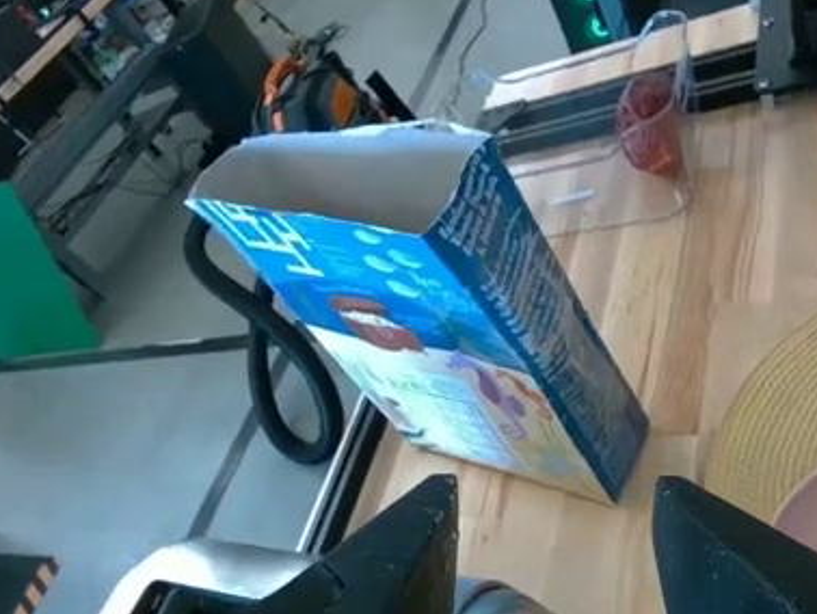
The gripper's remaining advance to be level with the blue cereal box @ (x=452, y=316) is 9.9 in.
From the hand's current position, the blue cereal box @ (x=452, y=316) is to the left.
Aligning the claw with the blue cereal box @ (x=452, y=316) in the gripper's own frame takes 1.4 in left and 1.3 in down.
